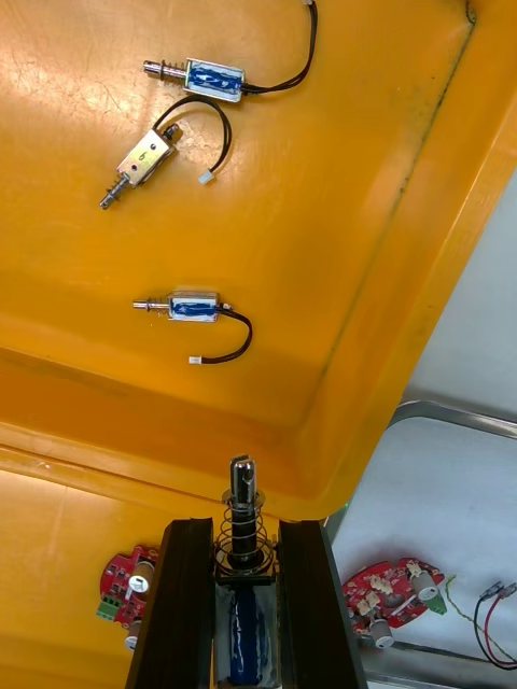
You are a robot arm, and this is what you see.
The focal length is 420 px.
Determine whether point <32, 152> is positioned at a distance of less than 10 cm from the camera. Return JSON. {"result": false}
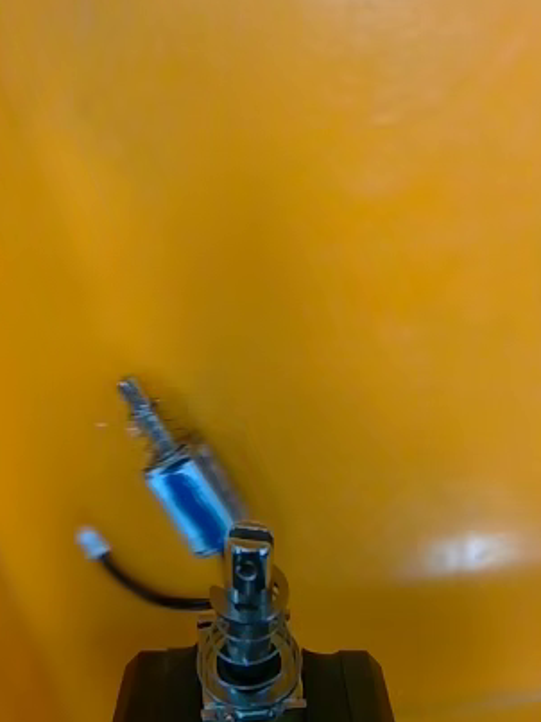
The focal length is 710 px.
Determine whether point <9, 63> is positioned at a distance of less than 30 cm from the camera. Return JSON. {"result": true}
